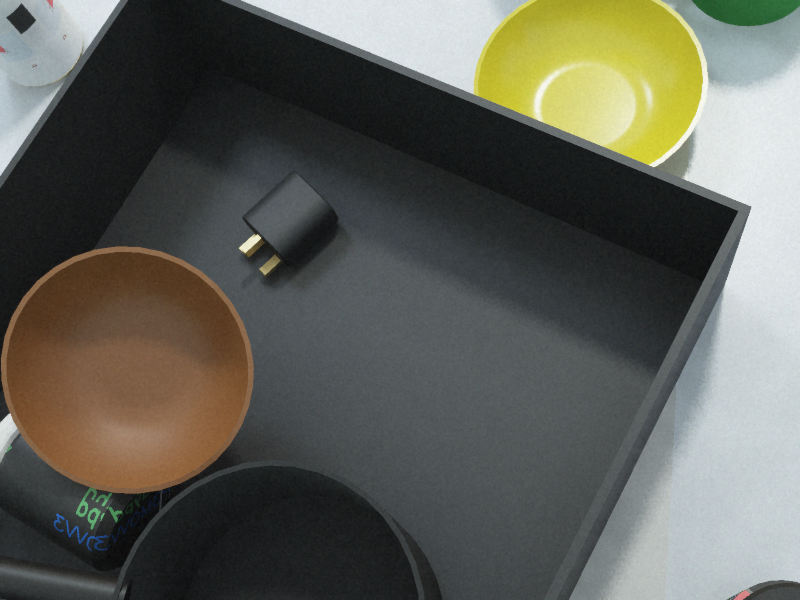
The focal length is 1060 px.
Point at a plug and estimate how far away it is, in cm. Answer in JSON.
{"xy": [288, 221], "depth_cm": 68.6}
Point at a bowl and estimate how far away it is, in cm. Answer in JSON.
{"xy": [127, 370], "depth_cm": 63.0}
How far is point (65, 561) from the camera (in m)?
0.671
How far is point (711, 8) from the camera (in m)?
0.713
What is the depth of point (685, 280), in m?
0.661
